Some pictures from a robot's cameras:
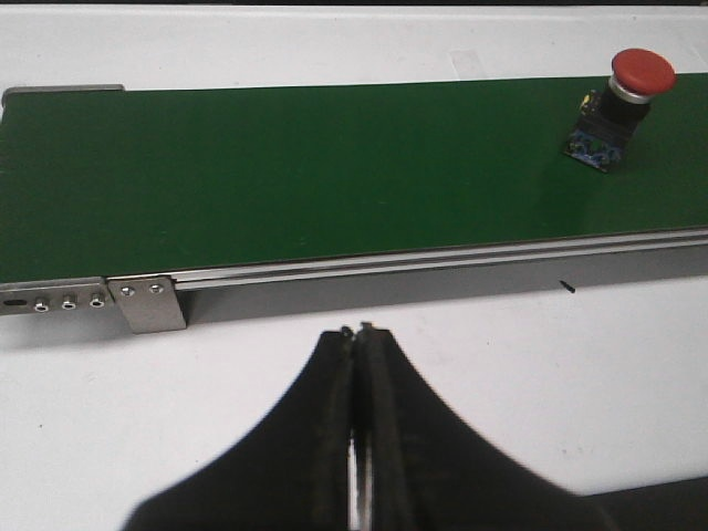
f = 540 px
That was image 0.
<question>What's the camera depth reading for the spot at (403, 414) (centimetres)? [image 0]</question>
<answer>8.1</answer>
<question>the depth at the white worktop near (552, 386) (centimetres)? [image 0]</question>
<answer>36.4</answer>
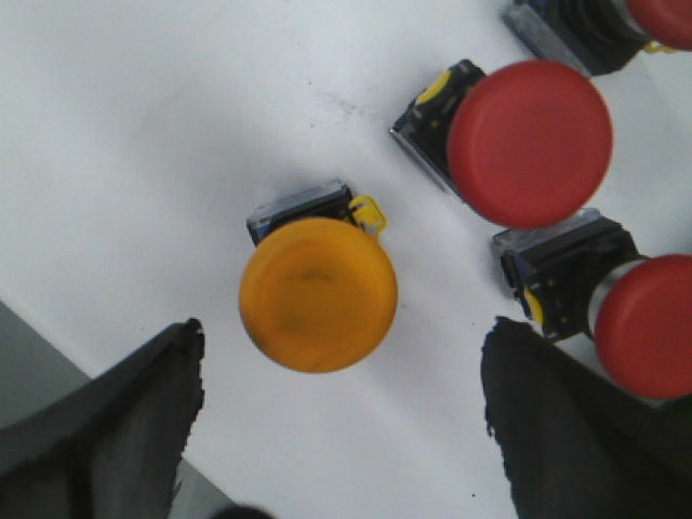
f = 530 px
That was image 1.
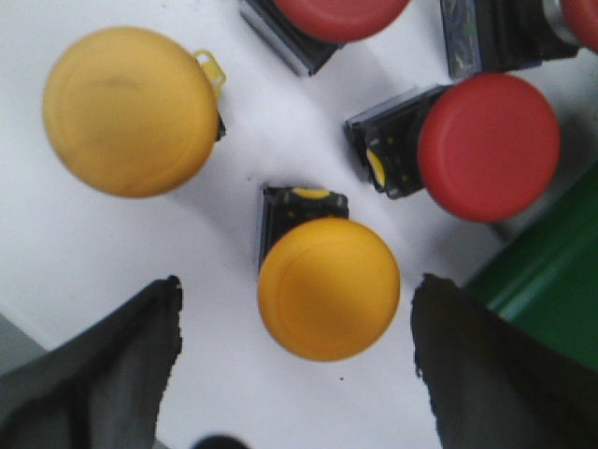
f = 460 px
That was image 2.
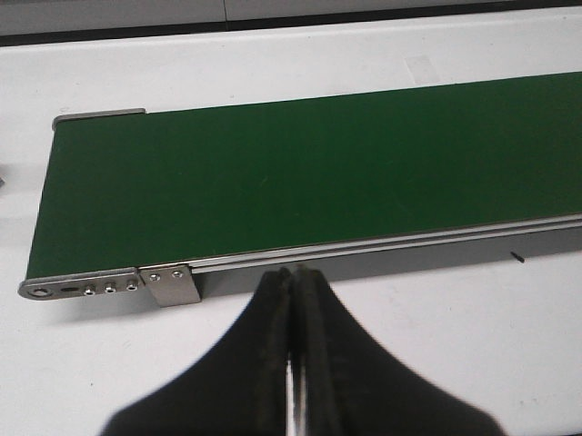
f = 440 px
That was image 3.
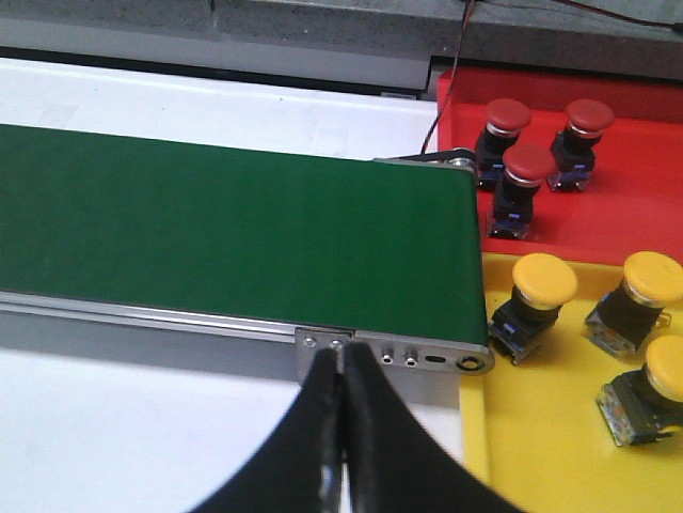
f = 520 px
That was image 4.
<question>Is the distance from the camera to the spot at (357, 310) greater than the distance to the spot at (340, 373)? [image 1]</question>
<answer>Nope</answer>
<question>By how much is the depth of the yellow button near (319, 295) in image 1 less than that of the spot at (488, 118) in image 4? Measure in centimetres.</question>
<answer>30.5</answer>
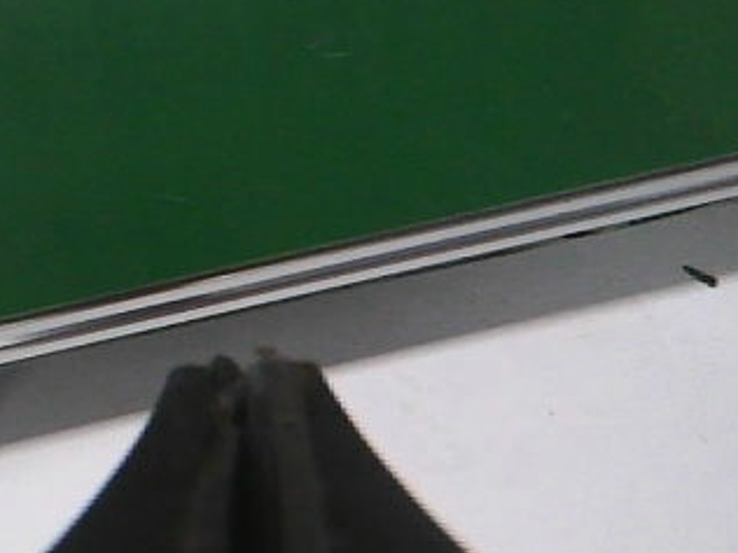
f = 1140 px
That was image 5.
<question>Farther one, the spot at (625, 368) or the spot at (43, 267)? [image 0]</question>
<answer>spot at (625, 368)</answer>
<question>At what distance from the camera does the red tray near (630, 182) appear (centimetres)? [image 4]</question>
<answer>48.7</answer>
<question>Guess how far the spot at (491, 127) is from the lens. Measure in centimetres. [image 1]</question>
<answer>12.0</answer>
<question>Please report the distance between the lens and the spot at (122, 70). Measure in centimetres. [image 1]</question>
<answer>18.0</answer>
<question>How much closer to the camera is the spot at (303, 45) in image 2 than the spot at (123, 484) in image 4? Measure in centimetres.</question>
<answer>16.0</answer>
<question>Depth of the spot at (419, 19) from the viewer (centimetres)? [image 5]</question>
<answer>40.5</answer>
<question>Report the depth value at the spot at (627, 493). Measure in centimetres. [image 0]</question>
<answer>33.0</answer>
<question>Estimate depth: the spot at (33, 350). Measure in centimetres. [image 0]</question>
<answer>34.4</answer>
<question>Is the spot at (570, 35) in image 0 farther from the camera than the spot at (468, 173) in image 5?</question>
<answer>Yep</answer>
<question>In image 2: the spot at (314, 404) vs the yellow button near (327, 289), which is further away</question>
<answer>spot at (314, 404)</answer>
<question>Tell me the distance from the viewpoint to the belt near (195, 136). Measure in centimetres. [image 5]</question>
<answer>36.9</answer>
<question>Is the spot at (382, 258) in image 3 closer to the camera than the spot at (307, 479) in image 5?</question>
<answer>Nope</answer>
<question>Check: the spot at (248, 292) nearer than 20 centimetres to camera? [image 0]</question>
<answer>Nope</answer>
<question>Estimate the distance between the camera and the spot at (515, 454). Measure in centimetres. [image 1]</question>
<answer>10.4</answer>
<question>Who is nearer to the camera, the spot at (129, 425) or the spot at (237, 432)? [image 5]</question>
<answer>spot at (237, 432)</answer>
